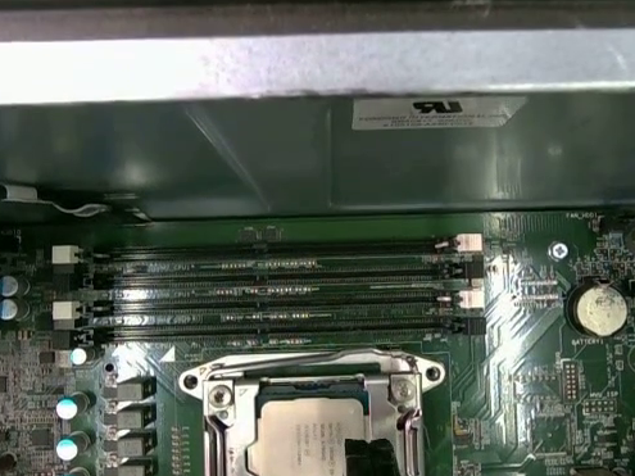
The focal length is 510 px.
Operator: Estimate how far from the lens the spot located at (222, 420) is. [centimetres]
Robot: roughly 19.3 cm
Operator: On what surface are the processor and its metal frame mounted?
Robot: A green circuit board.
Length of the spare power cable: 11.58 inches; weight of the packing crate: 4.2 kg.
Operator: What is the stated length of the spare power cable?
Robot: 11.58 inches.
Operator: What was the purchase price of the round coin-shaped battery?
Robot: The price of the battery cannot be determined from the photo.
Operator: How far away from the viewer does point (453, 7) sit (centimetres)?
Robot: roughly 5.4 cm
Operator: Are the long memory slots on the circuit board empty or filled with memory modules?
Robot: The memory slots appear to be empty.
